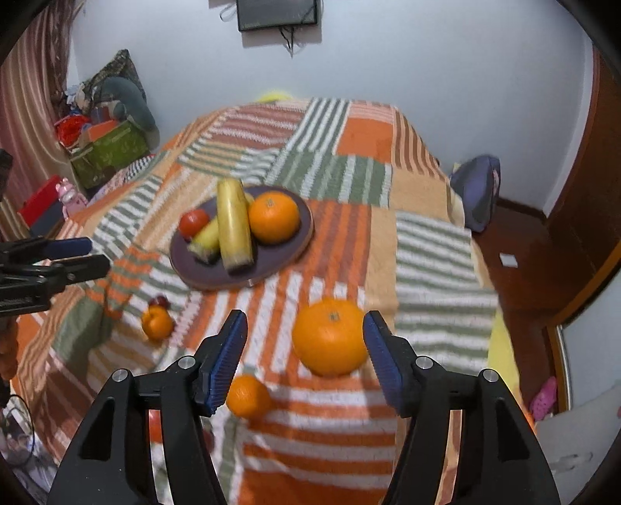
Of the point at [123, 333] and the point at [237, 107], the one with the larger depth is the point at [237, 107].
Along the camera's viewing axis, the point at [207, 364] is 7.5 centimeters out.
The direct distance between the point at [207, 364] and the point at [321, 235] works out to 23.3 centimeters.
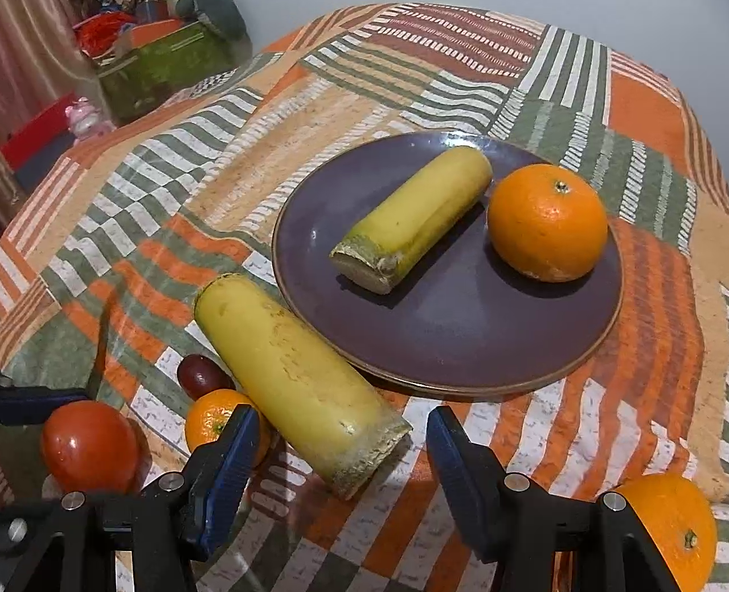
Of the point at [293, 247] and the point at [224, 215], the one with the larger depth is the point at [224, 215].
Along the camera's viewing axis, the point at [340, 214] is 19.9 centimeters out.
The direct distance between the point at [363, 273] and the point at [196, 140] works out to 24.7 centimeters.
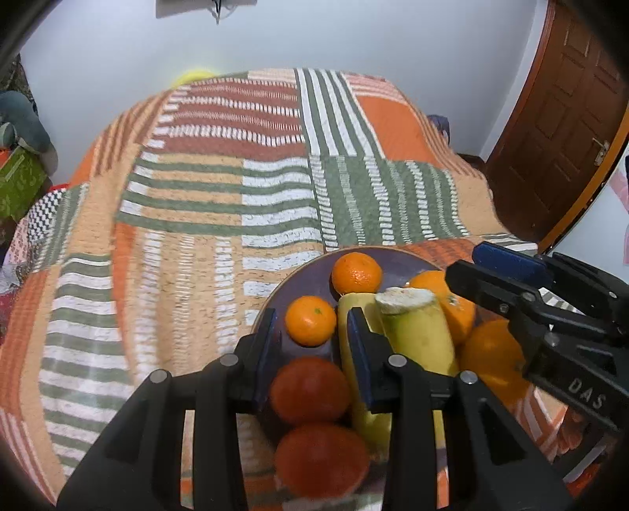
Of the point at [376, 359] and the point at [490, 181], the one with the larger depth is the point at [490, 181].
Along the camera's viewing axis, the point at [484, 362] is 10.9 centimeters out.
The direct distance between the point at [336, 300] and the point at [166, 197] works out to 17.7 centimeters.
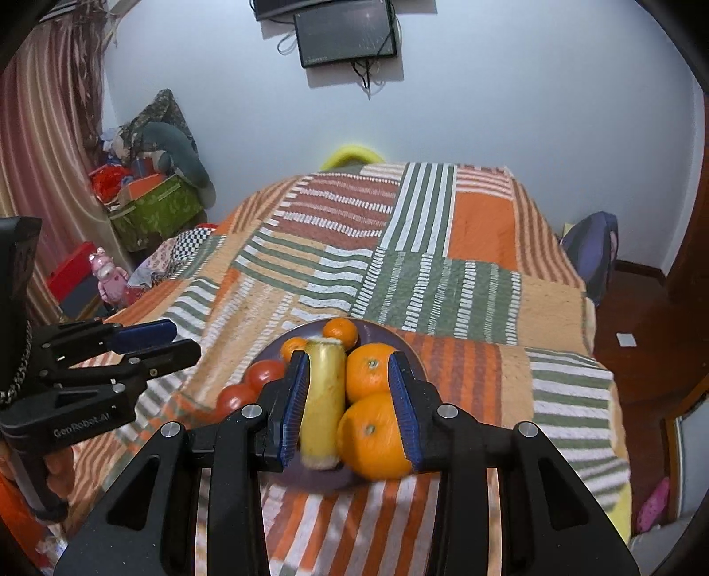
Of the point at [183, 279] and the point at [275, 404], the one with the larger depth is the point at [183, 279].
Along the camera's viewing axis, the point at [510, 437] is 6.5 centimeters out.
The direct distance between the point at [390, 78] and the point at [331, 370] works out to 115.1 centimeters.
